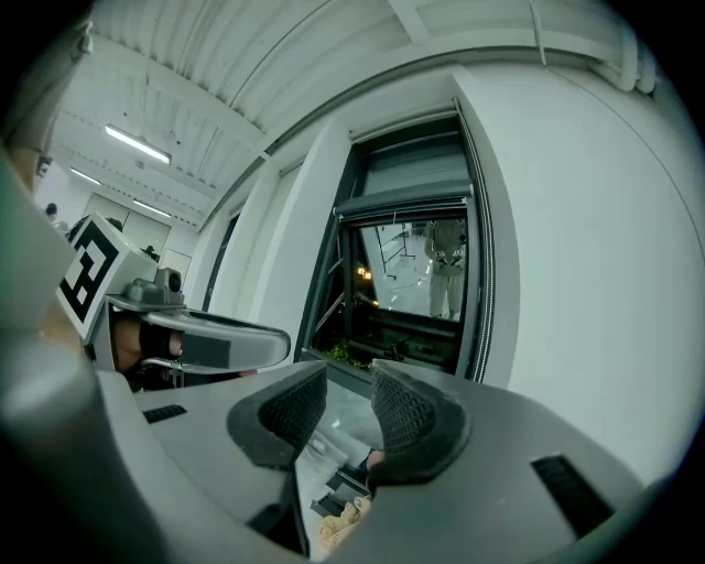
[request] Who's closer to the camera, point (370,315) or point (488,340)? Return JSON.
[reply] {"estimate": "point (488,340)"}
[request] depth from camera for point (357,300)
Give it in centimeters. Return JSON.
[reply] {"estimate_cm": 111.6}
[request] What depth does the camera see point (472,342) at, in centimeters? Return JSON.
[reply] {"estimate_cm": 43.0}
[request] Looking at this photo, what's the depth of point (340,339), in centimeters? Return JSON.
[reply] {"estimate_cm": 112.2}
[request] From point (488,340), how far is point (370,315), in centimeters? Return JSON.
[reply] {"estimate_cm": 97.6}
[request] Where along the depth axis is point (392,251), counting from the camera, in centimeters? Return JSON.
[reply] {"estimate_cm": 120.3}
